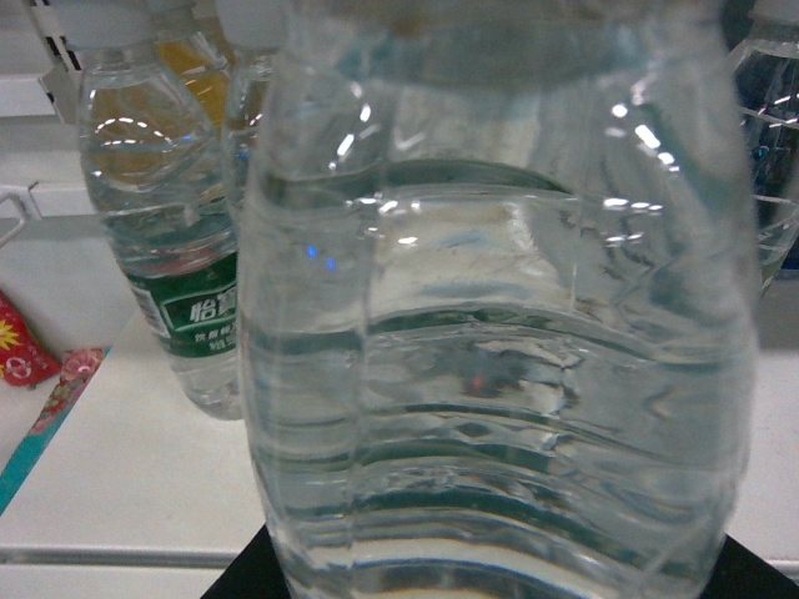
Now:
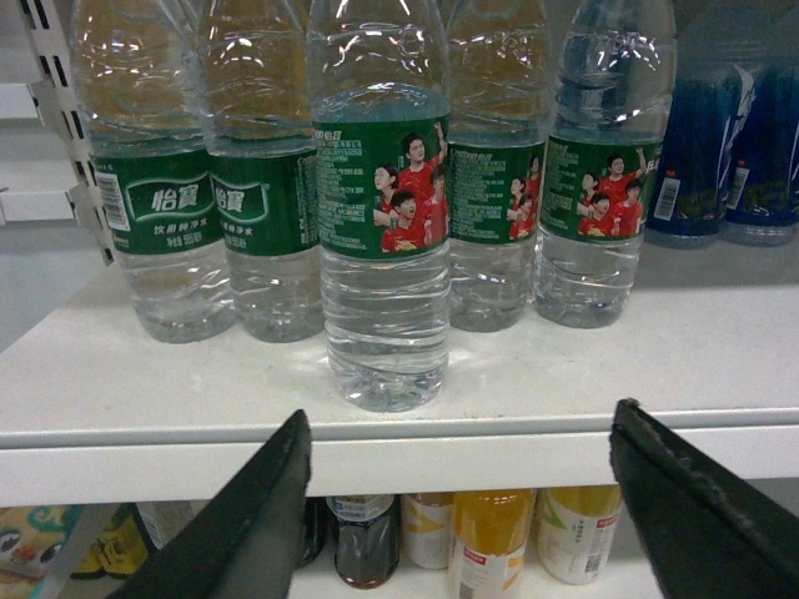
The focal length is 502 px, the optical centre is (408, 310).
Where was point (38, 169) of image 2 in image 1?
[64, 160]
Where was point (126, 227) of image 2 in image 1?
[166, 335]
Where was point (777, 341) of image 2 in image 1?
out of view
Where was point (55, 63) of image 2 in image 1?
[64, 44]
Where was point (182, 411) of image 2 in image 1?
[241, 525]
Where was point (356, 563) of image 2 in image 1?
hidden
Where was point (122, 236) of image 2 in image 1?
[164, 341]
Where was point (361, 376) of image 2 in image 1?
hidden
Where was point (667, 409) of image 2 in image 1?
hidden
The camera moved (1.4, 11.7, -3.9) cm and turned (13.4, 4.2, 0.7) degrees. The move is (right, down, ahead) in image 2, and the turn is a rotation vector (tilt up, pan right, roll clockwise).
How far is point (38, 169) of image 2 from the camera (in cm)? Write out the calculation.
Same point in image 1: (64, 160)
Lens distortion: small
Without the rotation = (64, 160) rotated by (-13.4, -4.2, -0.7) degrees = (22, 281)
Parallax in y = 281 - 169 = 112 px
Pixels from centre = 281 - 310 = -29 px
Depth = (focal length * move down - pixels from centre * move ahead) / parallax = (502 * 11.7 - (-29) * (-3.9)) / 112 = (5873.4 - 113.1) / 112 = 5760.3 / 112 = 51.4 cm
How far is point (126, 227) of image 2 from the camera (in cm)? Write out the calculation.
Same point in image 1: (166, 335)
Lens distortion: small
Without the rotation = (166, 335) rotated by (-13.4, -4.2, -0.7) degrees = (108, 463)
Parallax in y = 463 - 227 = 236 px
Pixels from centre = 463 - 310 = 153 px
Depth = (focal length * move down - pixels from centre * move ahead) / parallax = (502 * 11.7 - 153 * (-3.9)) / 236 = (5873.4 - (-596.7)) / 236 = 6470.1 / 236 = 27.4 cm
